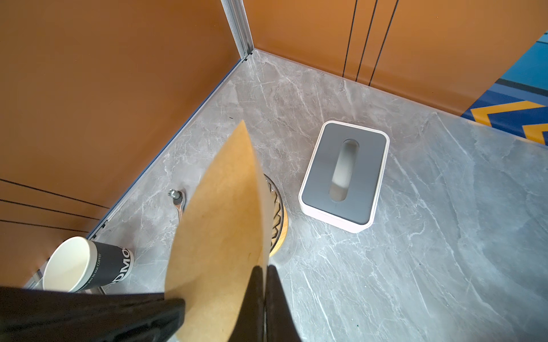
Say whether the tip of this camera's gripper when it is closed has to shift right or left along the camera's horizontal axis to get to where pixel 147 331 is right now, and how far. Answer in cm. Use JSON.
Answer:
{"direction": "left", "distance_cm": 5.1}

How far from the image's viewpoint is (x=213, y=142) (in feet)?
1.66

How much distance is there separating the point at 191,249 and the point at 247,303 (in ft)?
0.13

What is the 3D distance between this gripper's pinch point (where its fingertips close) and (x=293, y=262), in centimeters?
29.5

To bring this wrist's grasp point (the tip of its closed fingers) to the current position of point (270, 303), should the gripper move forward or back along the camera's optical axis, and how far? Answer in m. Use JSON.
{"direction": "back", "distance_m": 0.025}

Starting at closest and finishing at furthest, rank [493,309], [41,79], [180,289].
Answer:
[180,289], [493,309], [41,79]

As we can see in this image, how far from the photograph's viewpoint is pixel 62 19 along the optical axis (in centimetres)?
32.6

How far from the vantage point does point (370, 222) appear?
305 mm

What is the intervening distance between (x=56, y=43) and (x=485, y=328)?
799 millimetres

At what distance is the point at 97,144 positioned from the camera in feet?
1.46

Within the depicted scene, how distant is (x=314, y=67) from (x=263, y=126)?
23.3cm

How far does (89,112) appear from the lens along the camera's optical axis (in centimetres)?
40.9

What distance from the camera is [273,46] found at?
0.60 meters

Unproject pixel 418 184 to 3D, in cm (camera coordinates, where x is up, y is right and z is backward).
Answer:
(-3.5, 29.1, -36.9)

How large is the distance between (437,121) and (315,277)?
0.40 meters

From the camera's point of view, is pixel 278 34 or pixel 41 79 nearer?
pixel 41 79

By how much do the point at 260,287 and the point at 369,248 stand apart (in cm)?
33.7

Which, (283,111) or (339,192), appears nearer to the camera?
(339,192)

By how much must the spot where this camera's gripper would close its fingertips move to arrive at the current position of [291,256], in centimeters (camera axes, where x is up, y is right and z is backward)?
(-11.1, 4.7, -26.9)

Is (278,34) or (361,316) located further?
(278,34)

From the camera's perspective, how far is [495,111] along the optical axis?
38.2cm

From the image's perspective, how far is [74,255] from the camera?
337 mm

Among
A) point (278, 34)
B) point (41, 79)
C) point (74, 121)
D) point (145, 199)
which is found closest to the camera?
point (41, 79)

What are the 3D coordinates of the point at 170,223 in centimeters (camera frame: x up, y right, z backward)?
(-12.5, -22.1, -44.0)

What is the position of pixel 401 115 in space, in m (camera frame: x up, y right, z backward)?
(0.106, 0.302, -0.433)

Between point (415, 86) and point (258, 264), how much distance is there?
53.3 centimetres

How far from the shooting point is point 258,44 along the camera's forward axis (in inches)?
25.09
